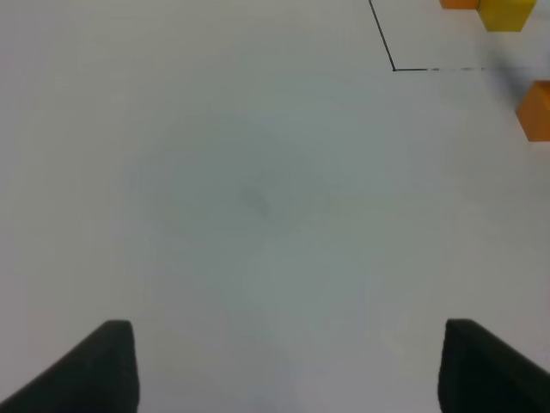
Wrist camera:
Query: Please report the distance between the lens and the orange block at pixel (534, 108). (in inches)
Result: 18.4 in
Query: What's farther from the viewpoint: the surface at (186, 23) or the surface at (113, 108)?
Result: the surface at (186, 23)
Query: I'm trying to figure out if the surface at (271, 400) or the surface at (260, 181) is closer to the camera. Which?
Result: the surface at (271, 400)
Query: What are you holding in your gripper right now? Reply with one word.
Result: Nothing
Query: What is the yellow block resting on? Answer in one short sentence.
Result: The yellow block is on the pale, flat surface.
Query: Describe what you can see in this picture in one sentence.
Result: Two dark gripper fingertips are over a mostly bare, pale surface marked with thin black lines, with orange and yellow blocks partly in view near the upper right.
